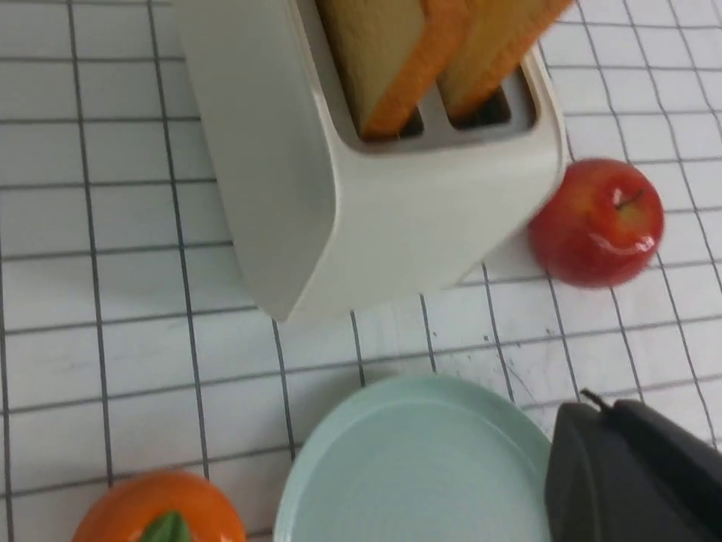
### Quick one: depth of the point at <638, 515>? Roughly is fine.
~9 cm

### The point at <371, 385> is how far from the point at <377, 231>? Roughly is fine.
~13 cm

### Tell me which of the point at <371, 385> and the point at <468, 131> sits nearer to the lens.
the point at <468, 131>

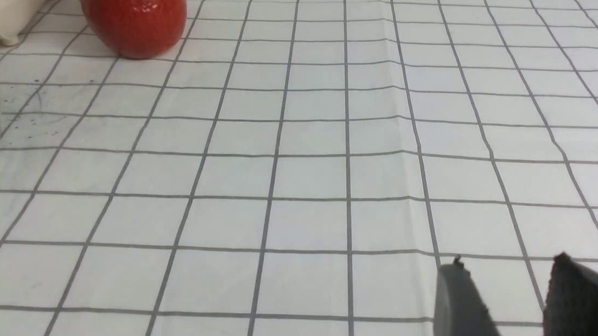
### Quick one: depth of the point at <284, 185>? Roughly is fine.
~29 cm

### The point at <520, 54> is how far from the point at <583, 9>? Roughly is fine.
~10 cm

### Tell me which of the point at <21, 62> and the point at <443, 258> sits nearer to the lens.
the point at <443, 258>

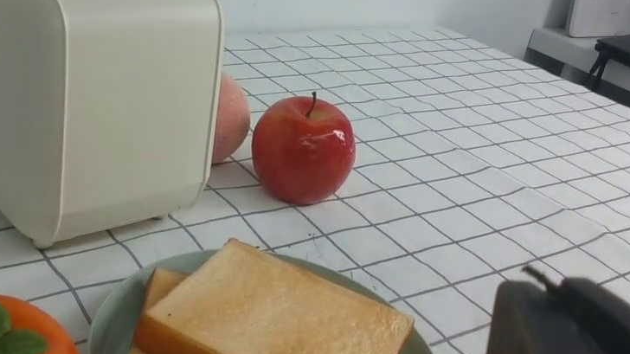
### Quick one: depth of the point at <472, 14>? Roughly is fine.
~124 cm

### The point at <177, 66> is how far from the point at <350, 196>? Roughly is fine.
~22 cm

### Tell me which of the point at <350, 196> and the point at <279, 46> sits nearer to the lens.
the point at <350, 196>

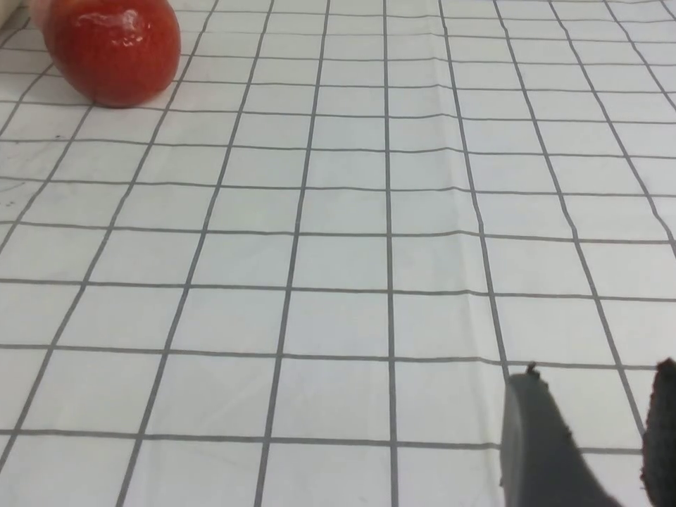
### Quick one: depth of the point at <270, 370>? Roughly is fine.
~26 cm

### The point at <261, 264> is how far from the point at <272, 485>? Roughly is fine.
~11 cm

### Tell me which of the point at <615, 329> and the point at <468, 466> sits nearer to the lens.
the point at <468, 466>

